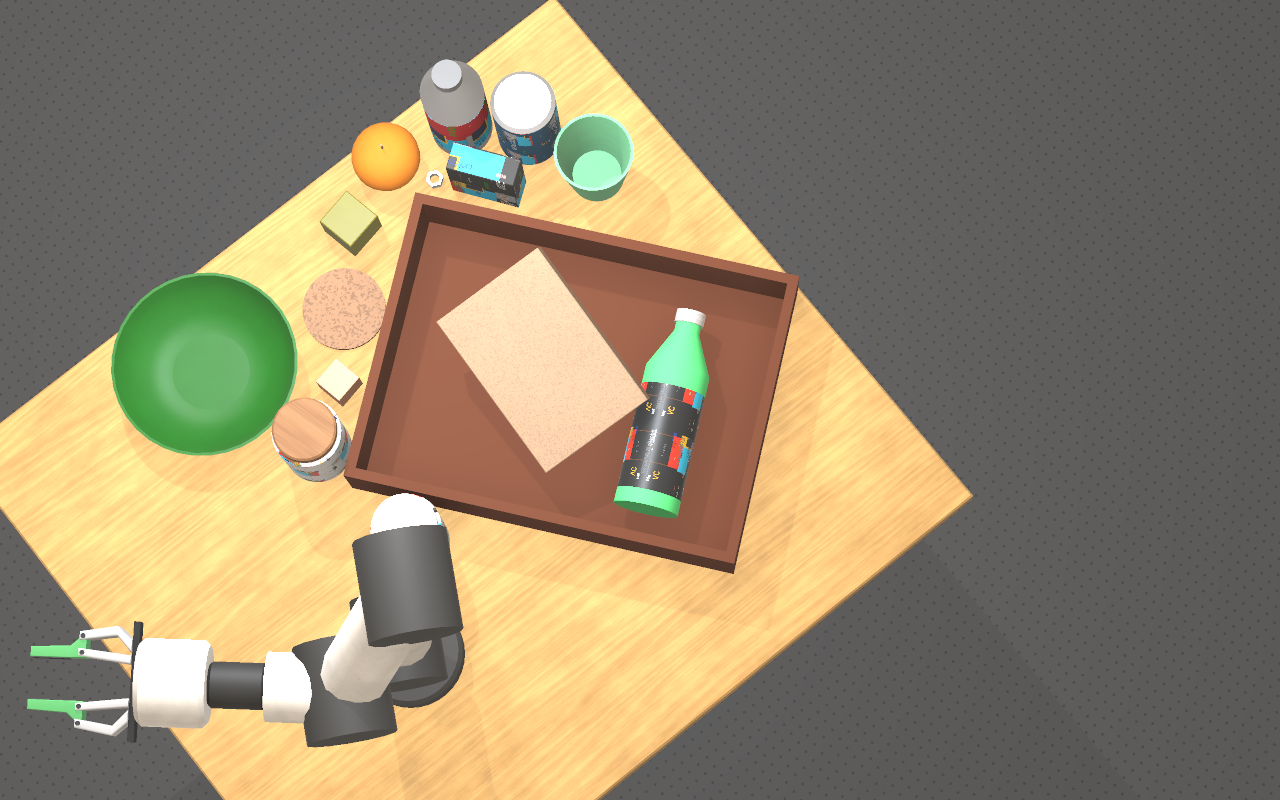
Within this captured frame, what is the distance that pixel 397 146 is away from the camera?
3.017 m

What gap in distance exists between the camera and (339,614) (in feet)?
9.803

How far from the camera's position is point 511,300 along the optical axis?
293.8 centimetres

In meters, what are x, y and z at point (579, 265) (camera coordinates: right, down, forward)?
(-0.063, -0.139, 3.050)

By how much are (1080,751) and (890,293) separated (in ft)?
2.045

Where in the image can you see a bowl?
(204,364)

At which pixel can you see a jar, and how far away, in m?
(311,439), 2.906 m

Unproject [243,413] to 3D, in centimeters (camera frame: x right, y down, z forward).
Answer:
(-40.7, 1.4, 302.4)

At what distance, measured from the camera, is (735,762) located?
143.26 inches

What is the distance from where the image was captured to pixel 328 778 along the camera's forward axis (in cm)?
295.6

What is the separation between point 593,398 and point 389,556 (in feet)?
1.623

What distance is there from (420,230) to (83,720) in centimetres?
65.8

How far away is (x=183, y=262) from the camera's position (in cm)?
378.2

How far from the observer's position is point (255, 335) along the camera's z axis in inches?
119.62

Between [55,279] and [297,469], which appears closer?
[297,469]

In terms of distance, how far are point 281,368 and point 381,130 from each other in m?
0.265

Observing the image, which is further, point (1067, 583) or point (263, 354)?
point (1067, 583)

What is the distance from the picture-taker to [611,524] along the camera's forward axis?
9.829ft

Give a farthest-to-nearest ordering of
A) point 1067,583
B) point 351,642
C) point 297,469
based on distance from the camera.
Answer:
point 1067,583 > point 297,469 > point 351,642
